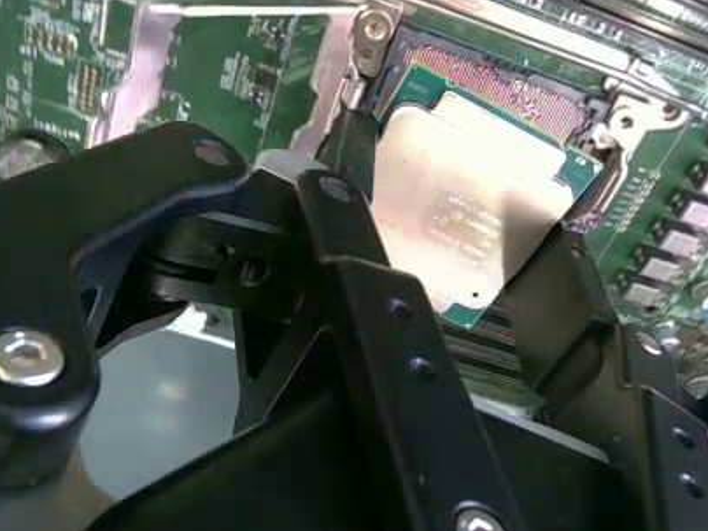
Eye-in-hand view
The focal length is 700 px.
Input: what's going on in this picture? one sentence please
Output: a black gripper is holding a computer processor with a silver metal lid at an angle near its socket on a green circuit board.
Input: How far is the surface at (388, 486) to the point near (148, 53), in inches? Tell me briefly.
Output: Straight line: 3.8 in.
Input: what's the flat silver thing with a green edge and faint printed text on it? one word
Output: processor
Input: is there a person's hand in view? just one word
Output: no
Input: So how far away from us is the point near (148, 53) in this picture, in inches? Tell me briefly.
Output: Looks like 5.1 in.
